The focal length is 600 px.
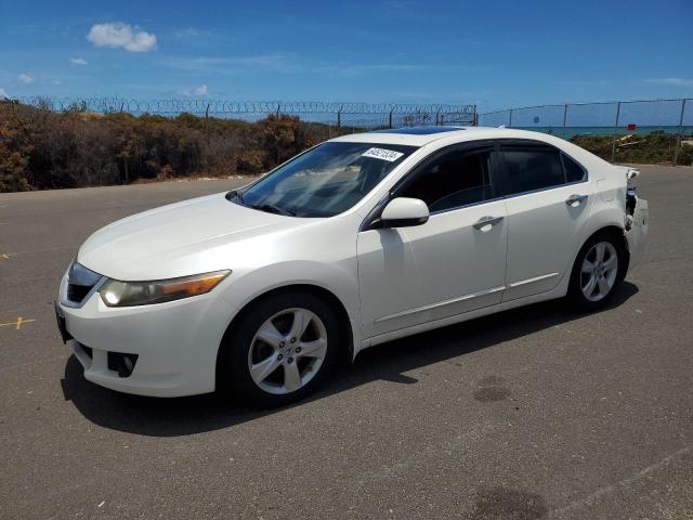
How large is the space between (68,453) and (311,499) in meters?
1.33

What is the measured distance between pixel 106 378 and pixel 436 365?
2.11 m

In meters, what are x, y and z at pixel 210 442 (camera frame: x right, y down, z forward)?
(-0.72, 0.97, 3.19)

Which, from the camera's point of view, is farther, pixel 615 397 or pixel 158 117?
pixel 158 117

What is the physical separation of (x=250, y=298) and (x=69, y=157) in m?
15.3

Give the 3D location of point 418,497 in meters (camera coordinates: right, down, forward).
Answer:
(0.32, 1.07, 2.70)

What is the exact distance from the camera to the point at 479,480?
9.27ft

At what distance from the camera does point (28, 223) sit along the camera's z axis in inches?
400

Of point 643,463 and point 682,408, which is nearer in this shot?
point 643,463

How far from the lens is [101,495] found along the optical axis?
8.99ft

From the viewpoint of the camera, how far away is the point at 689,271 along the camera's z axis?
6527 mm

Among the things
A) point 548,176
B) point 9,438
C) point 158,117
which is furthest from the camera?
point 158,117

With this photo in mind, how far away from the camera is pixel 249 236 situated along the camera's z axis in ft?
11.4

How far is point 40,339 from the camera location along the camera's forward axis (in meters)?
4.63

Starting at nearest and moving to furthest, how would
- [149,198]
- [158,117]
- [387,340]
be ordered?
[387,340], [149,198], [158,117]

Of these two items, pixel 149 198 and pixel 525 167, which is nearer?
pixel 525 167

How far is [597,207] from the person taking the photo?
484 centimetres

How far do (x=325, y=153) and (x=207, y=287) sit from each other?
1920mm

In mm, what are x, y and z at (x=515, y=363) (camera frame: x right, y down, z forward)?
(1176, 718, 4164)

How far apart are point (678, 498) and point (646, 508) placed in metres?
0.18

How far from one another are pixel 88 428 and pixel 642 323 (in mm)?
4195

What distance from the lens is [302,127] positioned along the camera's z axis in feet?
73.2

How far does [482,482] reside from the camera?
2.81m
